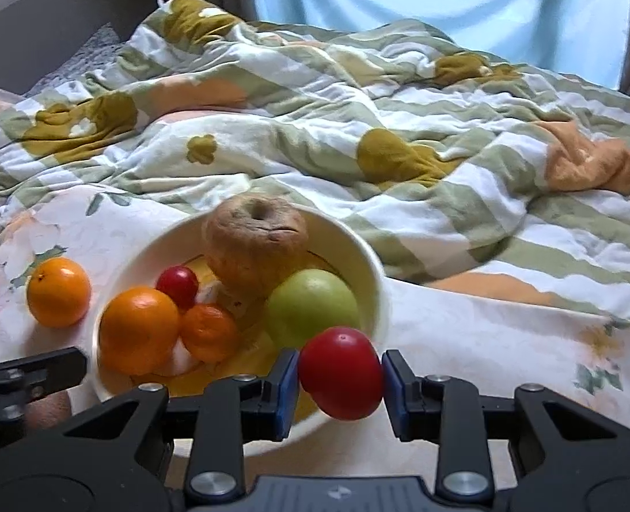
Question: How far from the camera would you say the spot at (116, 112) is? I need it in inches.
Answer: 36.9 in

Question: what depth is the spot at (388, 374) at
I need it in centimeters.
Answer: 12.3 cm

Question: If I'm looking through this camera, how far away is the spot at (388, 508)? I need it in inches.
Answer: 2.0 in

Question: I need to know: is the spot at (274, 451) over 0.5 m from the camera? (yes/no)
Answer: no

